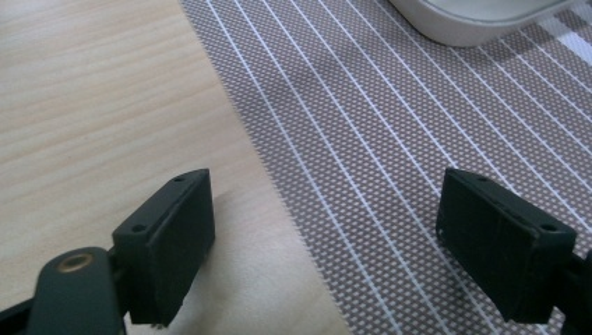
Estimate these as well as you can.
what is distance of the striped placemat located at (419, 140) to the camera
roughly 0.120 m
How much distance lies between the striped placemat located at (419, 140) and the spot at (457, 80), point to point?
roughly 0.038 m
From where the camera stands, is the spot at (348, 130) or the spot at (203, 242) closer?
the spot at (203, 242)
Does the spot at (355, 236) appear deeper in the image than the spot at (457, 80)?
no
